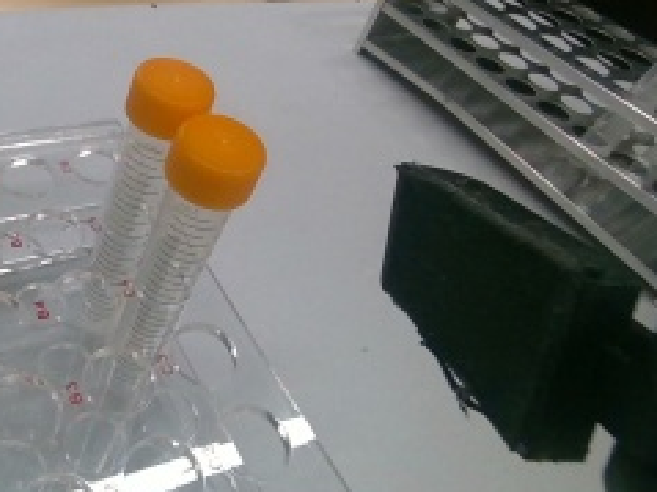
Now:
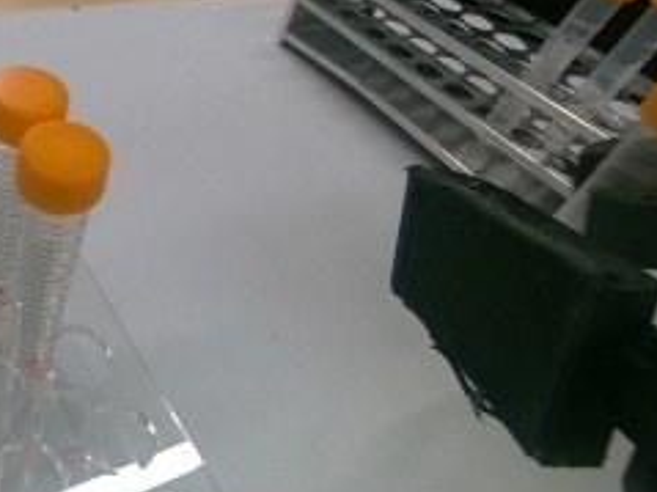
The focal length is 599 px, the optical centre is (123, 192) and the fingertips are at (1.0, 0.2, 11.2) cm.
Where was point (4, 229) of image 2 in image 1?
[126, 221]
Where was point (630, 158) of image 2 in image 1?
out of view
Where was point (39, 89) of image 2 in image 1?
[187, 82]
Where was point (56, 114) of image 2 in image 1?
[204, 108]
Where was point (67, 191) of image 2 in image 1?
[223, 185]
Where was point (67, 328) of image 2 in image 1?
[191, 325]
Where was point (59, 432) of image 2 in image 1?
[186, 429]
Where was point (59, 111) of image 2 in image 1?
[206, 105]
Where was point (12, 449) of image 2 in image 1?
[143, 443]
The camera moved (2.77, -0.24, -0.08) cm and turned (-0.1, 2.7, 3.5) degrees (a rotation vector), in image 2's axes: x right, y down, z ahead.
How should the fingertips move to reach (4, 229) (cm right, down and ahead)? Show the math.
Same point in image 1: (126, 221)
Lens distortion: small
Without the rotation = (126, 221) rotated by (0.1, -2.7, -3.5) degrees = (100, 221)
Parallax in x = 100 - 4 = 96 px
Pixels from centre = 100 - 123 = -23 px
Depth = (focal length × move right - pixels from centre × move ahead) / parallax = (599 × 2.77 - (-23) × (-0.08)) / 96 = (1659.23 - 1.84) / 96 = 1657.39 / 96 = 17.3 cm
Right of the camera = (x - centre x) × depth / focal length = (4 - 123) × 17.3 / 599 = -3.4 cm
Down from the camera = (y - centre y) × depth / focal length = (229 - 192) × 17.3 / 599 = 1.1 cm
Offset = (right, down, depth) - fingertips = (-3.4, 1.1, 17.3) - (1.0, 0.2, 11.2) = (-4.4, 0.9, 6.1) cm
If I closed now, would that point be between the fingertips? no
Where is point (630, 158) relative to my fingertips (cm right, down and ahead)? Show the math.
Same point in image 1: out of view, so can't triangulate
Depth ≈ 15.8 cm
Right of the camera = (x - centre x) × depth / focal length = (630 - 123) × 15.8 / 599 = 13.4 cm
Down from the camera = (y - centre y) × depth / focal length = (158 - 192) × 15.8 / 599 = -0.9 cm
Offset = (right, down, depth) - fingertips = (13.4, -0.9, 15.8) - (1.0, 0.2, 11.2) = (12.4, -1.1, 4.6) cm
If I closed now, would that point be between the fingertips? no
